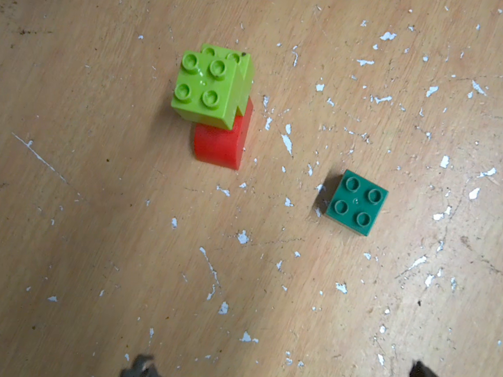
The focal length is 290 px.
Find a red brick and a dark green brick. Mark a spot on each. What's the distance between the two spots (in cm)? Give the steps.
Red brick: pixel (219, 143), depth ≈ 20.2 cm
Dark green brick: pixel (356, 202), depth ≈ 19.6 cm
Difference in the image plane ≈ 9.9 cm
Depth difference = 20.2 - 19.6 = 0.6 cm
Straight-line distance = sqrt(difference in the image plane^2 + depth difference^2) = sqrt(9.9^2 + 0.6^2) = 9.9 cm
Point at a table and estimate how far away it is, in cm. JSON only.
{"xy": [31, 221], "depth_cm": 22.6}
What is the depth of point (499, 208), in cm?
21.0
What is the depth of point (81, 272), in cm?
22.2
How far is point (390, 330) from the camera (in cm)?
21.0
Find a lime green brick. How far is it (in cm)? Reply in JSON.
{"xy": [208, 84], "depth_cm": 16.4}
